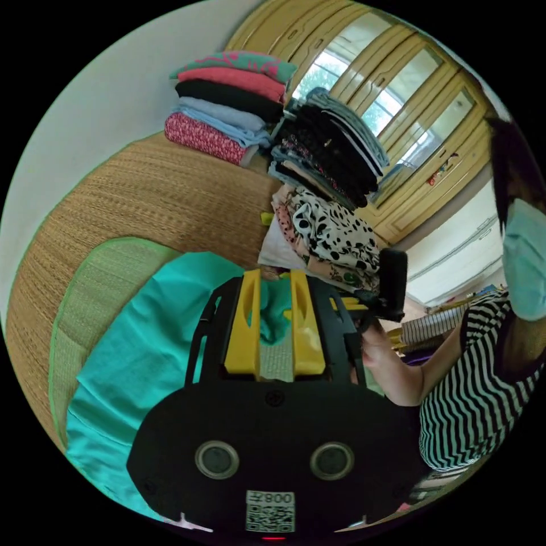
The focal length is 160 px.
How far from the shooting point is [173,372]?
0.17 meters

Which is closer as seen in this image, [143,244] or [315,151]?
[143,244]

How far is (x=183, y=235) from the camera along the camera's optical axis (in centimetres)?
28.4

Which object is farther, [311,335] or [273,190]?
[273,190]

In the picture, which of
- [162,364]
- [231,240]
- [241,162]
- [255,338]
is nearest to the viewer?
[255,338]

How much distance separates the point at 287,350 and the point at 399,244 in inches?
65.78

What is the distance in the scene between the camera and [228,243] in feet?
1.06

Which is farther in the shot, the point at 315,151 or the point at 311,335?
the point at 315,151

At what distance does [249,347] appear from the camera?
6.9 cm

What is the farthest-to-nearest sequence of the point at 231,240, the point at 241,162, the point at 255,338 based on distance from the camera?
the point at 241,162 → the point at 231,240 → the point at 255,338

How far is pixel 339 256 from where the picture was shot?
0.30 metres

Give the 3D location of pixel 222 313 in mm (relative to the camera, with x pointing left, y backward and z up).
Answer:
(29, -85, -20)

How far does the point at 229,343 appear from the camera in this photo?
71mm

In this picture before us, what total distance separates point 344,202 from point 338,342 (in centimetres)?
64.8

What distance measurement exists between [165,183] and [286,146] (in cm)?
40.7

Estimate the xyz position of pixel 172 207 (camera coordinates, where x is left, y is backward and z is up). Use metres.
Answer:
(0.232, -0.296, 0.160)

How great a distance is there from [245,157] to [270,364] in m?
0.58

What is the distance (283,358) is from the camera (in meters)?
0.25

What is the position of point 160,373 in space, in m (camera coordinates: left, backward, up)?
(0.153, -0.158, -0.128)

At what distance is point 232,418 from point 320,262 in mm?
296

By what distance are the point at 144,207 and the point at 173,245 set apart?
137 mm

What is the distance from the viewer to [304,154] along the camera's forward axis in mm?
450

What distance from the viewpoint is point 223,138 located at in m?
0.40
